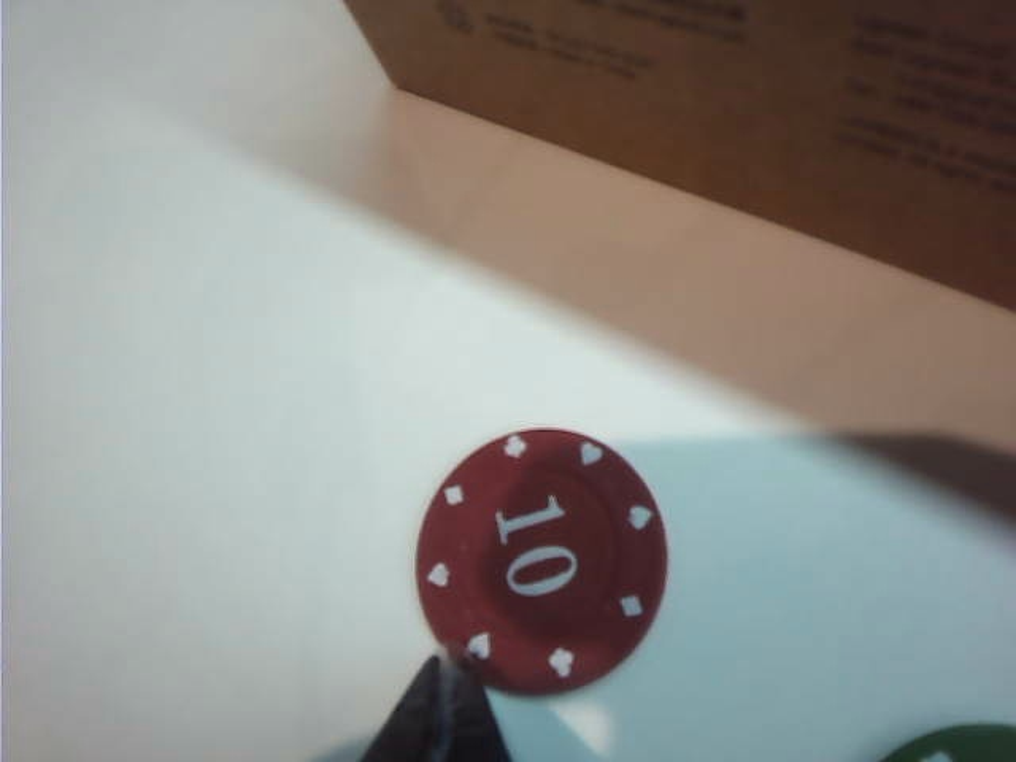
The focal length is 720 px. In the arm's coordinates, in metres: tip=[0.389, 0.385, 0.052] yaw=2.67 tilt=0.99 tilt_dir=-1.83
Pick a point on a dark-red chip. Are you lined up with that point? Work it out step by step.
Dark-red chip: pixel (540, 559)
Where the gripper would land if it went straight down: (480, 662)
Gap right in the image ~ 0.008 m
Gap up in the image ~ 0.014 m
Image right, in the arm's axes = (cos(yaw), sin(yaw)) = (cos(2.67), sin(2.67)) = (-0.891, 0.454)
Image up, in the arm's axes = (-sin(yaw), cos(yaw)) = (-0.454, -0.891)
Move = gap right * image right + gap up * image up = 0.008 * (-0.891, 0.454) + 0.014 * (-0.454, -0.891) = (-0.013, -0.009) m
Goal = tip + move = (0.389, 0.385) + (-0.013, -0.009) = (0.376, 0.376) m
Distance to move = sqrt((-0.013)**2 + (-0.009)**2) = 0.016 m
Lined up (within 0.02 m)? 0.016 < 0.02, so yes
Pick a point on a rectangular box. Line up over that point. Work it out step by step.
Rectangular box: pixel (715, 96)
Where the gripper would land if it went straight down: (480, 662)
Gap right in the image ~ 0.041 m
Gap up in the image ~ 0.070 m
Image right, in the arm's axes = (cos(yaw), sin(yaw)) = (cos(2.67), sin(2.67)) = (-0.891, 0.454)
Image up, in the arm's axes = (-sin(yaw), cos(yaw)) = (-0.454, -0.891)
Move = gap right * image right + gap up * image up = 0.041 * (-0.891, 0.454) + 0.070 * (-0.454, -0.891) = (-0.068, -0.044) m
Goal = tip + move = (0.389, 0.385) + (-0.068, -0.044) = (0.321, 0.341) m
Distance to move = sqrt((-0.068)**2 + (-0.044)**2) = 0.081 m
Already lined up (within 0.02 m)? 0.081 >= 0.02, so no
